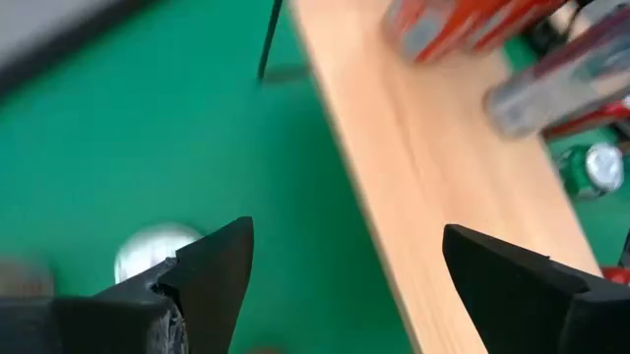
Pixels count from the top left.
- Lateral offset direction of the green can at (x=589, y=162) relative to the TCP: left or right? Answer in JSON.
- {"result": "right"}
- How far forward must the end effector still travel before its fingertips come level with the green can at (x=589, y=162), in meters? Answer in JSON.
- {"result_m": 0.24}
